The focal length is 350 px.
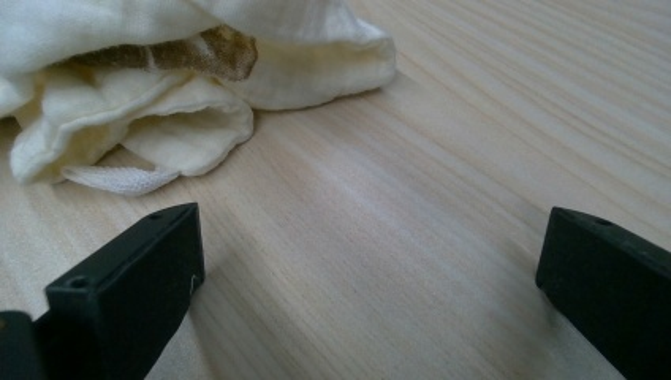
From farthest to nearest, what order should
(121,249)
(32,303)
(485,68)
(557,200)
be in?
(485,68)
(557,200)
(32,303)
(121,249)

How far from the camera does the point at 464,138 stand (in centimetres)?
11.8

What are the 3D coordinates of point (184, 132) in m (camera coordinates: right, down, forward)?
(-0.043, -0.017, 0.098)

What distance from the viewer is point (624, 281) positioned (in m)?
0.061

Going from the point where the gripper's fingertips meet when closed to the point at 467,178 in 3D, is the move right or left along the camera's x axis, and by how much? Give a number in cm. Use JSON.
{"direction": "right", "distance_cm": 3.4}

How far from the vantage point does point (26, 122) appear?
0.298ft

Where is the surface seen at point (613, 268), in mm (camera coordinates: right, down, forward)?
(51, 15, 63)

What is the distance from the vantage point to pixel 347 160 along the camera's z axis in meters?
0.115

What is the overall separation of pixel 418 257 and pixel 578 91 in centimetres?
9.2

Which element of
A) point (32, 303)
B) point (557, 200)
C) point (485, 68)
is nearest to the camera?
point (32, 303)

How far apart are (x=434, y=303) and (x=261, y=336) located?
0.047 m

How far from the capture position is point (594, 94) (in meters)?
0.127

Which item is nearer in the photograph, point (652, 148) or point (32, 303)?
point (32, 303)

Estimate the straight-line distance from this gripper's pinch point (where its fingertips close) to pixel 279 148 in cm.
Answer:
3.5

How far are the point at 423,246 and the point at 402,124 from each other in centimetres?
4.5

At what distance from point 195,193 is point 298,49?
0.179ft

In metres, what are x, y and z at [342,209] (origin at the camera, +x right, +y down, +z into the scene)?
(0.002, 0.006, 0.106)

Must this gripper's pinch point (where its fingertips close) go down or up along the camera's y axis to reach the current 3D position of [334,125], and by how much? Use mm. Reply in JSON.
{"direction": "up", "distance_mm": 29}

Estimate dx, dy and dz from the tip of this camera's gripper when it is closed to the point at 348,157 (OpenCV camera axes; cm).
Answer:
(-0.4, -1.7, 0.3)

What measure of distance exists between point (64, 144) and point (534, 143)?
0.139 m

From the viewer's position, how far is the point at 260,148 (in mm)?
117

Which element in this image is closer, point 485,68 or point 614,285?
point 614,285

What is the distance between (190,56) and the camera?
8.5 centimetres

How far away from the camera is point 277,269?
0.098 m

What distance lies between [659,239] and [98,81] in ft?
0.527

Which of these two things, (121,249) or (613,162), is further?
(613,162)

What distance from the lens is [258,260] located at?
3.91 inches
